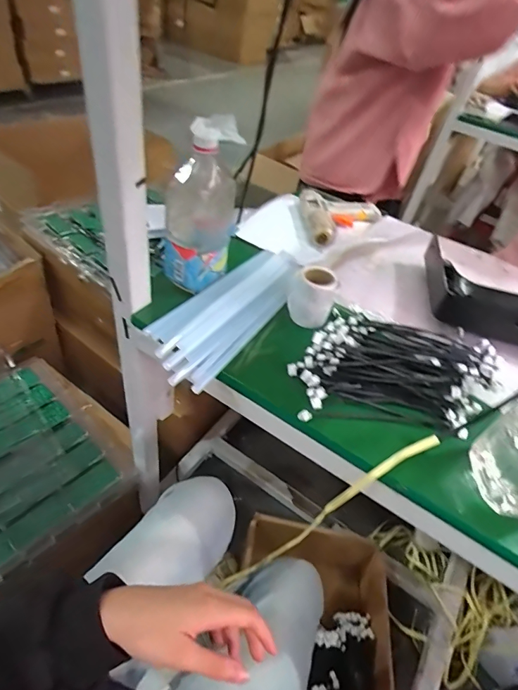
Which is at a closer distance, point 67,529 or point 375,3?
point 67,529

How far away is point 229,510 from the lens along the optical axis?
1.966ft

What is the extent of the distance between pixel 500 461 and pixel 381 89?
898 millimetres

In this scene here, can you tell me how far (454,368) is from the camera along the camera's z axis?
1.770 ft

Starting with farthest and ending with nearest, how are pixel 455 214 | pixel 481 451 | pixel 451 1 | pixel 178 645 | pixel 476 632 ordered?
pixel 455 214, pixel 476 632, pixel 451 1, pixel 481 451, pixel 178 645

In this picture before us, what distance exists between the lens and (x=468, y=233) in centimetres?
223.9

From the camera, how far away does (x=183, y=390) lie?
1050 millimetres

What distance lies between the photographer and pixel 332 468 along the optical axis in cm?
51.9

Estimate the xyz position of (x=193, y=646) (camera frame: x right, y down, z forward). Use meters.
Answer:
(-0.050, 0.229, 0.306)

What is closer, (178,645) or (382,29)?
(178,645)

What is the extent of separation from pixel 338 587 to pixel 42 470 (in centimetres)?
77.3

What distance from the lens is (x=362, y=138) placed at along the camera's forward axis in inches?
42.14

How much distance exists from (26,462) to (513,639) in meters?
1.207

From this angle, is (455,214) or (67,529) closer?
(67,529)

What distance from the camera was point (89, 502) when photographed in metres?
0.839

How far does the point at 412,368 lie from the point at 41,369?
906 mm

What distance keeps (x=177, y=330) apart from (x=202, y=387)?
0.321 ft

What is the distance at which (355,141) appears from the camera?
108.8 centimetres

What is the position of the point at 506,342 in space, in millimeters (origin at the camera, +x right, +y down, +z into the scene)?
(369, -3, 620)

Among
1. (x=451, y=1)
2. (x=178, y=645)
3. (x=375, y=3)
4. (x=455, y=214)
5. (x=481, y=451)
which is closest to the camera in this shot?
(x=178, y=645)

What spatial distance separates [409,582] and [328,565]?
195 millimetres

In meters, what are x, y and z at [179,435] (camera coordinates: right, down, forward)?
(-0.221, 0.252, 1.125)

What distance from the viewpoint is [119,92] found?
0.387m
